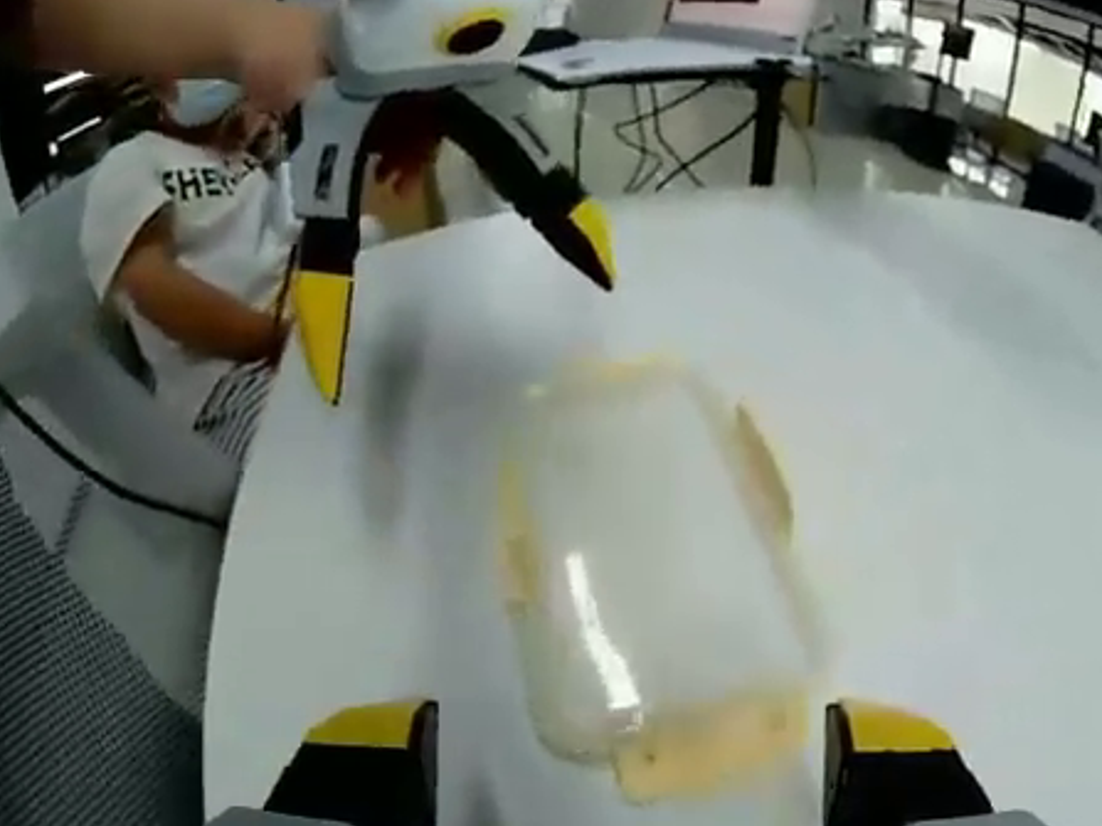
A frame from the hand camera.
Out of the container and the seated person, which is closer in? container
Exceeds 200 millimeters in width: the container? nope
